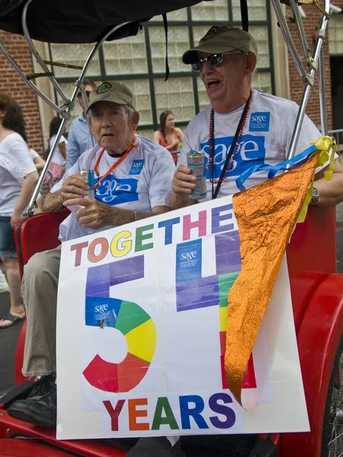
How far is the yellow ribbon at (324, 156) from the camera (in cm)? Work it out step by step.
Endpoints: (319, 137), (303, 222)
Real size ≈ 31.9 cm
Apparent size = √((319 − 303)² + (222 − 137)²) = 86 px
Focal length ≈ 490 px
Depth = focal length × real size / apparent size = 490 × 31.9 / 86 = 181.8 cm
